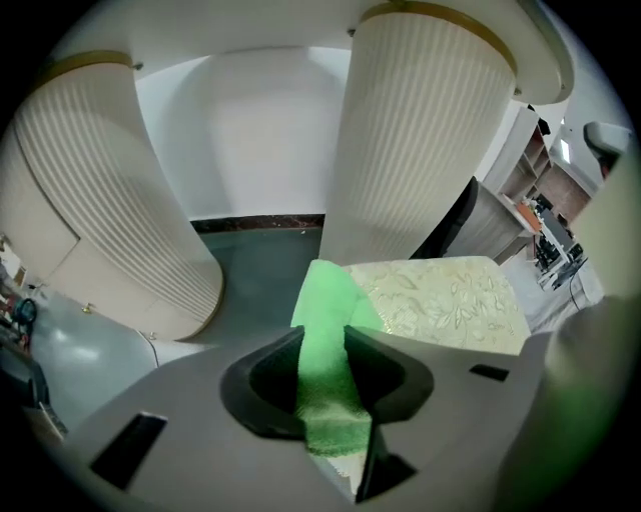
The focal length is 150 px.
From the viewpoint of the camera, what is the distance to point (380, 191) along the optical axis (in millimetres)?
251

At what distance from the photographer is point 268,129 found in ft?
1.328

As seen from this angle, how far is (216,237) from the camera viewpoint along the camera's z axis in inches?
27.09

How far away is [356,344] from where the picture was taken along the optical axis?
82 millimetres

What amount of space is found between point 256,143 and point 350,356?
621 millimetres

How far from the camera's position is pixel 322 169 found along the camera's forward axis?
557 millimetres

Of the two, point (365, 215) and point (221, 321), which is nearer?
point (365, 215)

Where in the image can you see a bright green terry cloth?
[330,400]

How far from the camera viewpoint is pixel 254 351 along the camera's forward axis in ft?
0.203

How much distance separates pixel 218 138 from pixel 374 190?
0.547m

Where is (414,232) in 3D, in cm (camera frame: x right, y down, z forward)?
(21.2, -5.0, 31.4)

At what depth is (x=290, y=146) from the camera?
1.528ft

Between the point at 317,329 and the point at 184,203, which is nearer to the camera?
the point at 317,329

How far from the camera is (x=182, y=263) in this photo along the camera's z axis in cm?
31.1

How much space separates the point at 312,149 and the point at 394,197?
0.401 meters

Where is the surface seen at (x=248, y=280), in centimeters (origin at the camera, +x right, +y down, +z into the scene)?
(-30.0, 10.9, 58.1)

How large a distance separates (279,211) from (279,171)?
7.74 inches

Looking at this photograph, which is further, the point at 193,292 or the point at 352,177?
the point at 193,292
